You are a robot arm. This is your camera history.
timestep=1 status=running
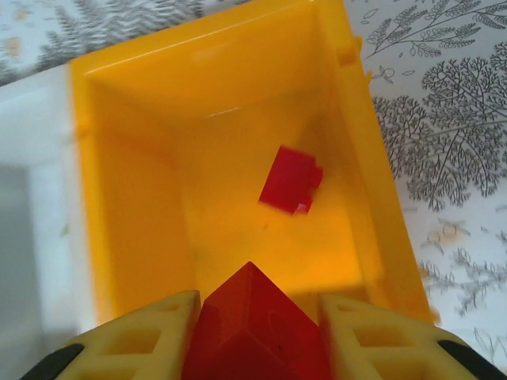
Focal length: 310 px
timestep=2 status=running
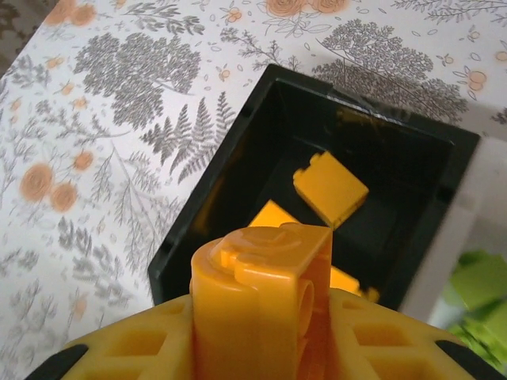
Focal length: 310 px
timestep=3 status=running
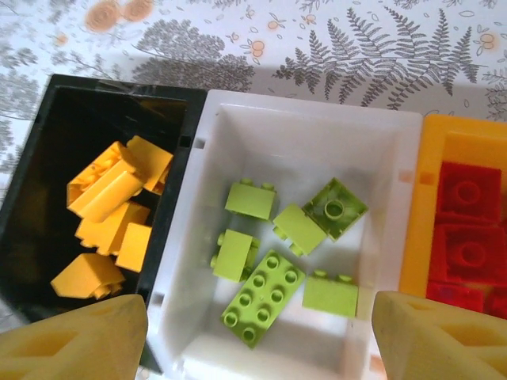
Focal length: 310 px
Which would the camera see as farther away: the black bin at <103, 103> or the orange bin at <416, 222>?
the black bin
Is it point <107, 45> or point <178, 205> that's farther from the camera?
point <107, 45>
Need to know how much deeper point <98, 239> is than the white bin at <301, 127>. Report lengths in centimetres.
4.4 centimeters
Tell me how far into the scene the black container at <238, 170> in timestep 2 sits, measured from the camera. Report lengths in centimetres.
19.2 centimeters
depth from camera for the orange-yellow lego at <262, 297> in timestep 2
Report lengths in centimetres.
6.2 centimeters
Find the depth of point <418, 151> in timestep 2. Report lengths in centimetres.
16.9 centimeters
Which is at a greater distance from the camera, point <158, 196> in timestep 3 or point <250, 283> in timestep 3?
point <158, 196> in timestep 3
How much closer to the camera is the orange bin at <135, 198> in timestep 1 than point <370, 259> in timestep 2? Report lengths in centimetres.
6.9 centimeters
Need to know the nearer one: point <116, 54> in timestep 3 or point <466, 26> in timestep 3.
point <466, 26> in timestep 3
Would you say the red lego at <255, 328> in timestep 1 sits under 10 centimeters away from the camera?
yep
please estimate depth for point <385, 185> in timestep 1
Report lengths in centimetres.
10.5 centimeters
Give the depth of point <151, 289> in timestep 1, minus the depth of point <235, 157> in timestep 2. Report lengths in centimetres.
-3.8 centimeters
